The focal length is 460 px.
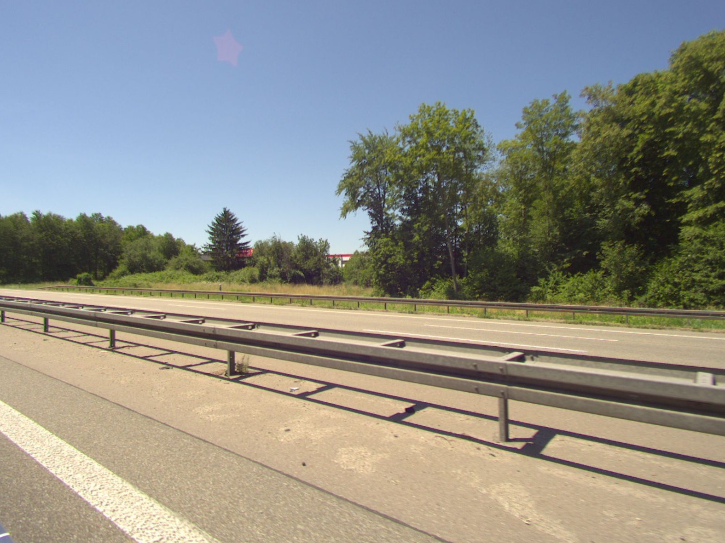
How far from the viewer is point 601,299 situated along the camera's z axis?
36781 millimetres

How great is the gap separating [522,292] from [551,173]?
10586 millimetres

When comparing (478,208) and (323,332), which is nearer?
(323,332)

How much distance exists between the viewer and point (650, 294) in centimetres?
3336

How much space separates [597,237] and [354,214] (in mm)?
23150

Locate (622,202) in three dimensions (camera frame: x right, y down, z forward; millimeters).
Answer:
(21752, -5636, 40455)

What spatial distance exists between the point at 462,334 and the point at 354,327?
354cm

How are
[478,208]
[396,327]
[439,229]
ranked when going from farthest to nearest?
[478,208], [439,229], [396,327]

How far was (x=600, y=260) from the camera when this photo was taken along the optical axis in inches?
1675

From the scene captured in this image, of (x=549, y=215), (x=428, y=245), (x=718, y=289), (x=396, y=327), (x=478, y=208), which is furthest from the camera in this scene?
(x=478, y=208)

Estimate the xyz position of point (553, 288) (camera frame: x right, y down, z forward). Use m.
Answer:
(15.51, 1.30, 38.73)

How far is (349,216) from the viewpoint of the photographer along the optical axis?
5029 centimetres

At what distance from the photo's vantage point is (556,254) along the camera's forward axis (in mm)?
40986

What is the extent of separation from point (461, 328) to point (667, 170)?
35.8m

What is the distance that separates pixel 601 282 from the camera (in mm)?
37191

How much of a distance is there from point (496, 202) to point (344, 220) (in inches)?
961

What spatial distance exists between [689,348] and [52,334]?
15893mm

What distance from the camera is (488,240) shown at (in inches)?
2088

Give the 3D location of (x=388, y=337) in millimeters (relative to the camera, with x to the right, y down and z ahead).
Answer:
(665, 1647, 11978)

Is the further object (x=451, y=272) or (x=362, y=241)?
(x=362, y=241)

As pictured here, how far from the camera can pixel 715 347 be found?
482 inches

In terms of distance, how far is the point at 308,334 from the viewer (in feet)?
39.8

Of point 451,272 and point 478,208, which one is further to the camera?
point 478,208
